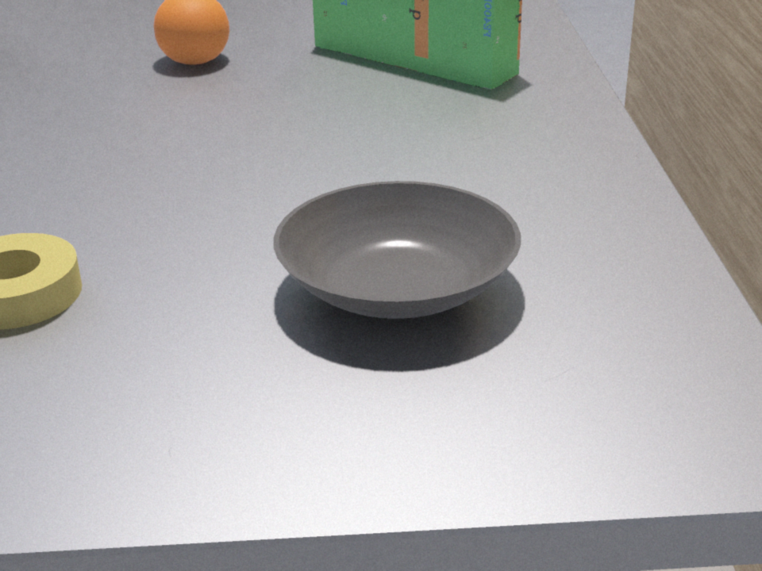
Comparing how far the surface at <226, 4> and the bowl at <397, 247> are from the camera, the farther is the surface at <226, 4>.
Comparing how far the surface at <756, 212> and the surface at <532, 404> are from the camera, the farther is the surface at <756, 212>.
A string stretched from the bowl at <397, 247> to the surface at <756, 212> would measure 754 mm.
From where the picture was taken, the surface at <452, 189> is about 644 mm away.
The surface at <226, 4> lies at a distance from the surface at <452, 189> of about 496 mm.
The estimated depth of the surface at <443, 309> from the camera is 564 mm.
